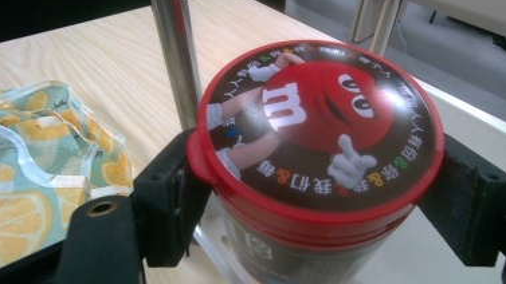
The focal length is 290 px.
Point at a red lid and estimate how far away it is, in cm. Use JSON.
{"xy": [316, 148], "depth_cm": 7.1}
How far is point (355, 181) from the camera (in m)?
0.066
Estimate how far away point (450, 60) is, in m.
1.802
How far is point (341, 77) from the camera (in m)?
0.087
